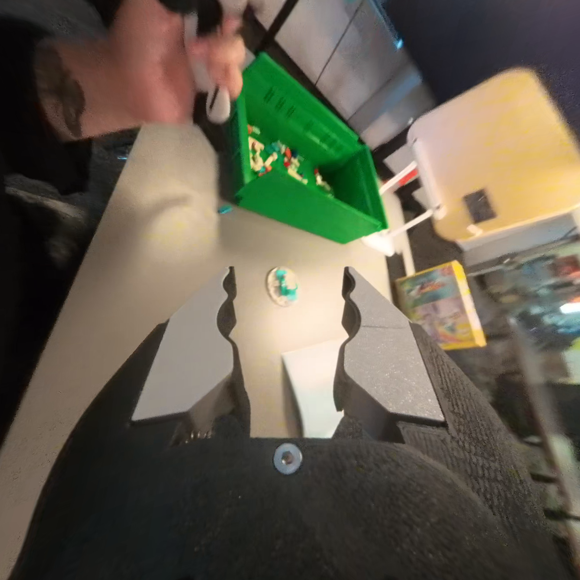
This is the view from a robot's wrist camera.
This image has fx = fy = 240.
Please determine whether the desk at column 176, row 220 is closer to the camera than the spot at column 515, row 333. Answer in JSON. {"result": true}
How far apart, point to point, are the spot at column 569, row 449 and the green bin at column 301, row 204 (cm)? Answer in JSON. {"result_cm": 302.5}
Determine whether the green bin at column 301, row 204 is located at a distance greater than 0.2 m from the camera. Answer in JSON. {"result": true}
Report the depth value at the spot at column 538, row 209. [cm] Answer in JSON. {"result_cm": 44.2}
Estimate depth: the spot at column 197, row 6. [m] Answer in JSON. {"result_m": 0.150}
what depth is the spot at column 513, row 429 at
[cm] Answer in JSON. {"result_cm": 219.5}
